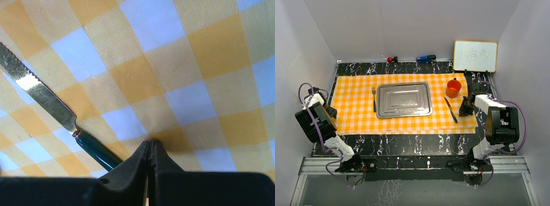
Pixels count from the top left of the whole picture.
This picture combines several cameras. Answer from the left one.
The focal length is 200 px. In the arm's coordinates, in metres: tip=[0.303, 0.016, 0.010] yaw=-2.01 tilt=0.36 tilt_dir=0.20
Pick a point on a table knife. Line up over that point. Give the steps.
Table knife: pixel (60, 122)
Spot straight below the gripper: (149, 143)
Offset right in the image ~ -0.071 m
Offset up in the image ~ 0.010 m
Image right, in the arm's axes = (cos(yaw), sin(yaw)) = (cos(-2.01), sin(-2.01)) = (-0.425, -0.905)
Image up, in the arm's axes = (-sin(yaw), cos(yaw)) = (0.905, -0.425)
Move = offset right * image right + offset up * image up = -0.071 * (-0.425, -0.905) + 0.010 * (0.905, -0.425) = (0.039, 0.060) m
Target = tip + move = (0.303, 0.016) + (0.039, 0.060) = (0.342, 0.076) m
Length of the move = sqrt(0.039**2 + 0.060**2) = 0.072 m
Lined up before moving (within 0.02 m)? 0.072 >= 0.02, so no
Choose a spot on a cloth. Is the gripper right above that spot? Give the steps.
Cloth: pixel (210, 50)
Spot straight below the gripper: (149, 143)
Offset right in the image ~ 0.034 m
Offset up in the image ~ 0.071 m
Image right, in the arm's axes = (cos(yaw), sin(yaw)) = (cos(-2.01), sin(-2.01)) = (-0.425, -0.905)
Image up, in the arm's axes = (-sin(yaw), cos(yaw)) = (0.905, -0.425)
Move = offset right * image right + offset up * image up = 0.034 * (-0.425, -0.905) + 0.071 * (0.905, -0.425) = (0.050, -0.061) m
Target = tip + move = (0.303, 0.016) + (0.050, -0.061) = (0.353, -0.045) m
Length of the move = sqrt(0.050**2 + (-0.061)**2) = 0.079 m
Lined up (within 0.02 m)? 0.079 >= 0.02, so no
